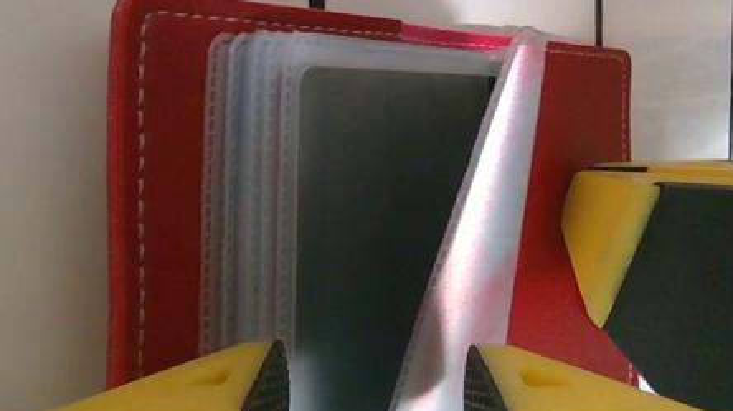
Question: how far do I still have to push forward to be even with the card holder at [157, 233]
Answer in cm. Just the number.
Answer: 1.1

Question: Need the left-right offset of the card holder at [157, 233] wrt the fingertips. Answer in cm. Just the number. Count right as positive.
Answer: -3.2

